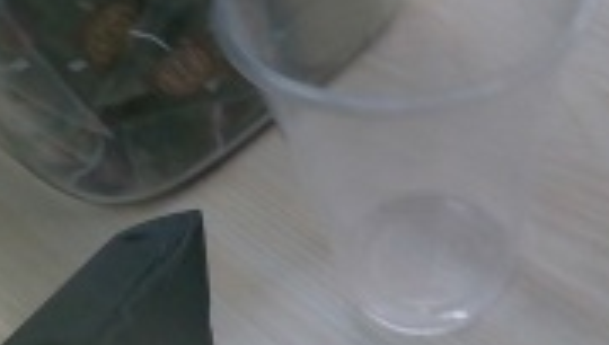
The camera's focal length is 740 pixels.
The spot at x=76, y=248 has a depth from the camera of 9.2 inches.
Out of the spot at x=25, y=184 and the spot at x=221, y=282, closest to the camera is the spot at x=221, y=282.
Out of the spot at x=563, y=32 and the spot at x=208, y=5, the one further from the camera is the spot at x=208, y=5.
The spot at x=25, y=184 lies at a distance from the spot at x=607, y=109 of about 7.6 inches.
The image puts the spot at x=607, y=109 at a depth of 9.2 inches.
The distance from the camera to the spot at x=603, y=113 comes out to 9.2 inches.
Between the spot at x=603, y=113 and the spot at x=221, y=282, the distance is 5.3 inches.
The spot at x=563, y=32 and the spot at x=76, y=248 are 6.2 inches apart.
